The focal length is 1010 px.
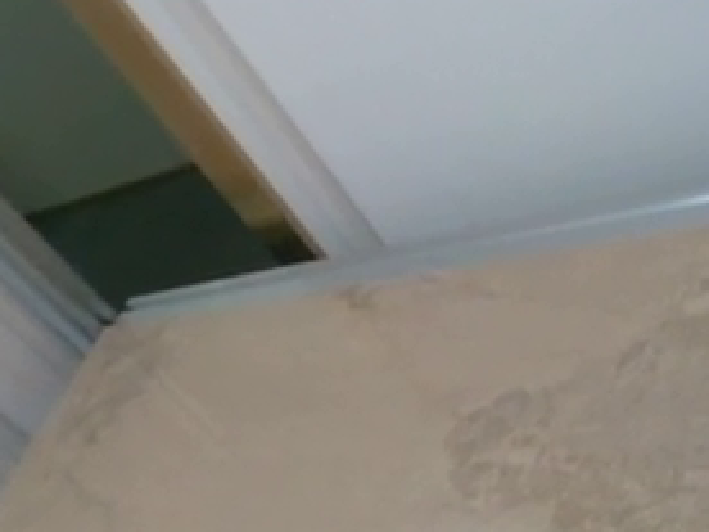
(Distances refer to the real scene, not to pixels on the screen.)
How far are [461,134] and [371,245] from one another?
0.548 feet

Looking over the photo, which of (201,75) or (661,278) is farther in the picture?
(201,75)

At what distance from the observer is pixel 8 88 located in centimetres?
328.3

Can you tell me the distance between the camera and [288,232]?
915 millimetres

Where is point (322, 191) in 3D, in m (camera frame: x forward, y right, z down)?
(0.857, -0.028, -0.061)

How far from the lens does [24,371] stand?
944 mm

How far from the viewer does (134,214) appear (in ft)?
11.55

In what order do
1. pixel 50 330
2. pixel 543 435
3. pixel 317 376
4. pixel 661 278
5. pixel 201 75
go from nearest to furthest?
pixel 543 435 → pixel 661 278 → pixel 317 376 → pixel 201 75 → pixel 50 330

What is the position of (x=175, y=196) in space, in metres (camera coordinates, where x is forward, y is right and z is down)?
(3.411, -0.600, -0.227)

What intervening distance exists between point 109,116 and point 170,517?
2.83 m

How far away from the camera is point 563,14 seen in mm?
646

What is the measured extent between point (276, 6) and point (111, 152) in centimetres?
287.3

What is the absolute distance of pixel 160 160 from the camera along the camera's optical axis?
3.46m

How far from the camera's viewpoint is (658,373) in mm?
522

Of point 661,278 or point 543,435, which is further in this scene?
point 661,278

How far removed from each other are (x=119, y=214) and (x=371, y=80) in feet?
9.78

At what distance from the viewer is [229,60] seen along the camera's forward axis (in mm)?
787

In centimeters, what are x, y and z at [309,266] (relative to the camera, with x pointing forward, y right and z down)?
(80.9, -3.6, 0.1)

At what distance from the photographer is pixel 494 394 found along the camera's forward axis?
58.0 centimetres

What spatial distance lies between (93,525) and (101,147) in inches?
113.95

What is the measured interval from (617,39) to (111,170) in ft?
10.14

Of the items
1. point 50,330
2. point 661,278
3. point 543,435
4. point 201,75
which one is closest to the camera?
point 543,435
